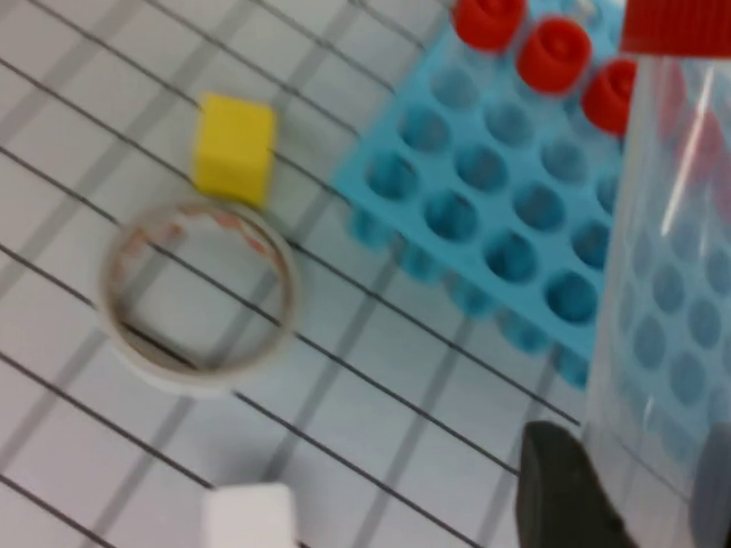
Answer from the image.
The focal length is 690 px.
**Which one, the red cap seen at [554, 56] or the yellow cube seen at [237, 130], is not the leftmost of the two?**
the red cap

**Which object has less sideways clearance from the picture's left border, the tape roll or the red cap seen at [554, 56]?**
the tape roll

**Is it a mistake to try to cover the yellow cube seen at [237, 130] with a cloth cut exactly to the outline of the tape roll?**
no

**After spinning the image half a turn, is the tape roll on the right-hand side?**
yes

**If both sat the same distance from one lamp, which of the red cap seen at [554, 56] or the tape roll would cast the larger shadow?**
the tape roll

